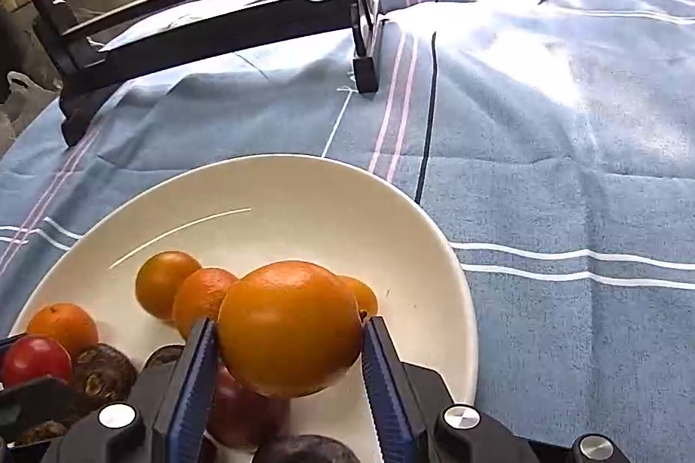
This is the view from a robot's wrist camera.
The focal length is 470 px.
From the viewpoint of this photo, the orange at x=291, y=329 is 10.8 centimeters away.
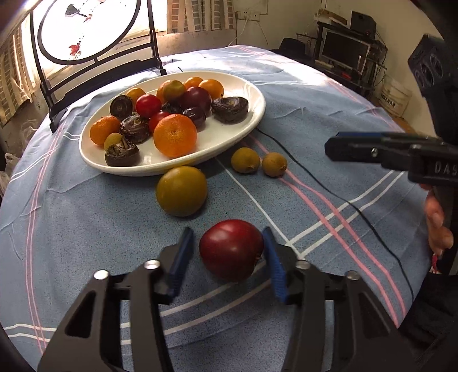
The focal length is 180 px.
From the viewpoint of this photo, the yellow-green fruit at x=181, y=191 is 12.1 centimeters away.
